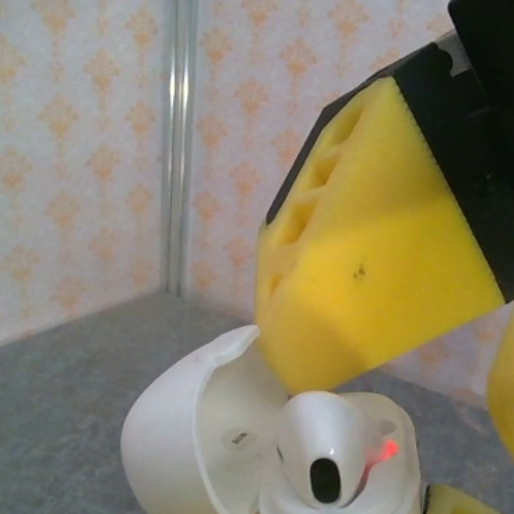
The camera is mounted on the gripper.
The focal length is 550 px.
Does the white earbud measure wider than 30 millimetres across? True or false? Answer: false
